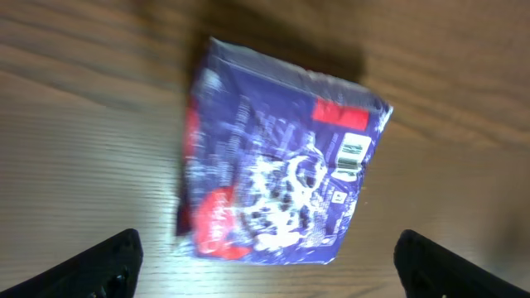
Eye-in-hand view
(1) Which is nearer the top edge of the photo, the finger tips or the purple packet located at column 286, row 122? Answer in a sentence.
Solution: The purple packet located at column 286, row 122 is nearer the top of the photo than the finger tips.
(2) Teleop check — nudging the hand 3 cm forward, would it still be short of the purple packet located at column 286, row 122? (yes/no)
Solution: yes
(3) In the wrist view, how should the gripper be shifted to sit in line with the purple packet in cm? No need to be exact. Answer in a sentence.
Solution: Move 1 cm to the right and 2 cm up to align with the purple packet.
